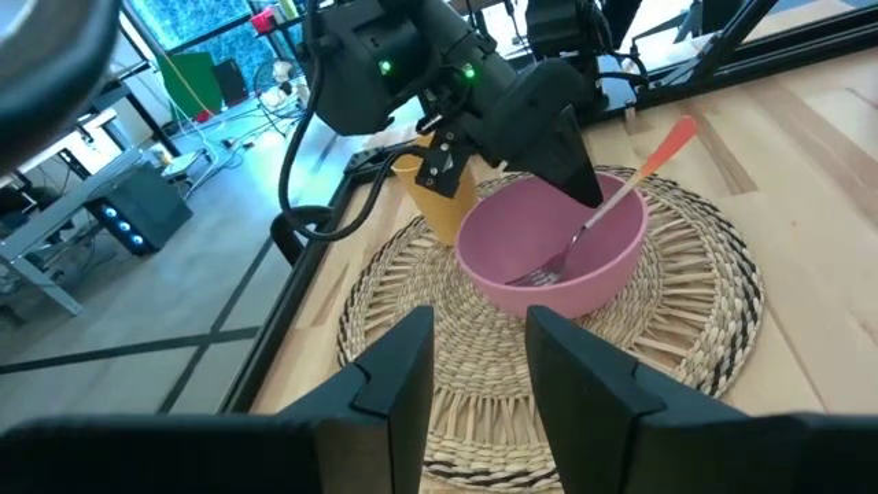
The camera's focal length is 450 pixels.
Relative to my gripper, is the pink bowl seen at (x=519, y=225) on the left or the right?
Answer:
Right
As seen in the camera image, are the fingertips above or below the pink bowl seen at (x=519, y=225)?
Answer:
Below
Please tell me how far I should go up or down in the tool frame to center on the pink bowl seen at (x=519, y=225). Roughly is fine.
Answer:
Down 67 mm
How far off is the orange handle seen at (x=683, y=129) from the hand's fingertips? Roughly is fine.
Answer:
Roughly 296 mm
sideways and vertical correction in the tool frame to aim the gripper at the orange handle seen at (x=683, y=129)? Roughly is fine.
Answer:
Right 168 mm; up 28 mm
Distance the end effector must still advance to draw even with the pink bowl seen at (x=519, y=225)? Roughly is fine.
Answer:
Roughly 312 mm
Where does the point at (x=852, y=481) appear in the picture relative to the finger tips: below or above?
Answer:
Below
